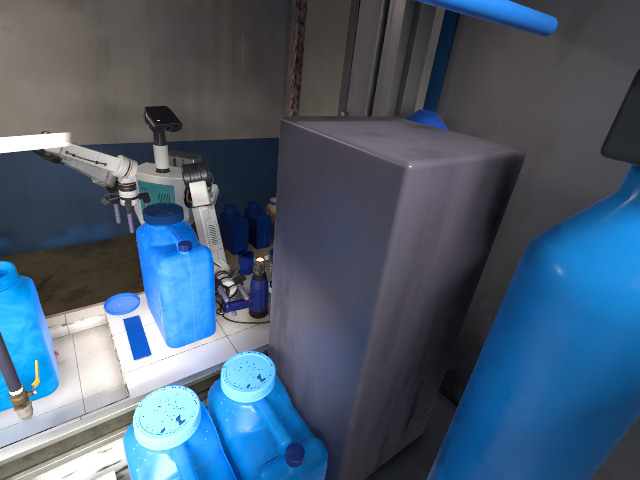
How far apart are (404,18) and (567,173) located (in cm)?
50.7

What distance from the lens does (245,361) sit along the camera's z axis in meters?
0.857

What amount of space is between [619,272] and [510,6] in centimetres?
36.3

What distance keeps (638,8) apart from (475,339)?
2.633 feet

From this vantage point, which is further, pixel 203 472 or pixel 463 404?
pixel 203 472

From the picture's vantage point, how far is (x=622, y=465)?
775 mm

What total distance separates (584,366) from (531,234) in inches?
18.44

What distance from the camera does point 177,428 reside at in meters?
0.691

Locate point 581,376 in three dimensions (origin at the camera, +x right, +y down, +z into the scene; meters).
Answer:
(0.324, 0.169, 0.439)

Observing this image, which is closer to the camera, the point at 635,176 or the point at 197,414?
the point at 635,176

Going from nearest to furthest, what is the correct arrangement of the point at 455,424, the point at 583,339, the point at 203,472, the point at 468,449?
the point at 583,339 < the point at 468,449 < the point at 455,424 < the point at 203,472

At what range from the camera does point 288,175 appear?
70.8 centimetres

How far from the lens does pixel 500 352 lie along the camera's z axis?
1.740 feet

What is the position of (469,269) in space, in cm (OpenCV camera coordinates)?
(30.1, 5.9, 71.3)

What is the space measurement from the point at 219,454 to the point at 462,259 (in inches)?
25.03

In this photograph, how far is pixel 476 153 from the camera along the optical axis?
1.850 feet

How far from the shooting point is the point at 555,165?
2.513 ft

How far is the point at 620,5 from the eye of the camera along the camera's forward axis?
2.081 feet

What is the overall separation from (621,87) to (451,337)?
591mm

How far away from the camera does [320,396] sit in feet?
2.562

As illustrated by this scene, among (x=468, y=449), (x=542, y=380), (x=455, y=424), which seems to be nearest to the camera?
(x=542, y=380)

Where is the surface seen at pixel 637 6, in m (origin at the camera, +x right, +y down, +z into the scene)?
(0.554, -0.407, 0.617)

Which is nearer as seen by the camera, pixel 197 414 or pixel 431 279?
pixel 431 279
